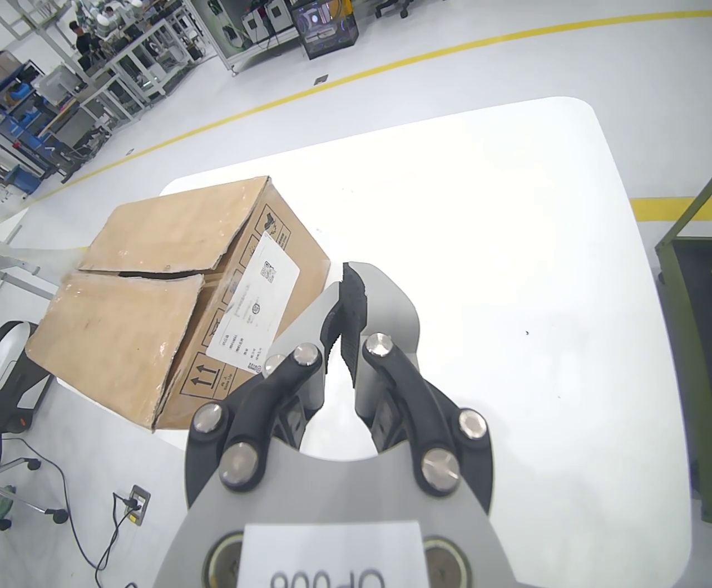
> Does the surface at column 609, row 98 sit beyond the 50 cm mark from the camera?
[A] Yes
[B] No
[A] Yes
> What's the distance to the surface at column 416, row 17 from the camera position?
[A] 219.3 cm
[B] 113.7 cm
[A] 219.3 cm
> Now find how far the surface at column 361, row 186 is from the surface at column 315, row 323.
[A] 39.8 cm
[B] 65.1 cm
[A] 39.8 cm
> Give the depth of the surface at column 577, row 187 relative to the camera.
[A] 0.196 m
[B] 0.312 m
[B] 0.312 m
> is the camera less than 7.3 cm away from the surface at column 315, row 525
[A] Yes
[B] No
[A] Yes
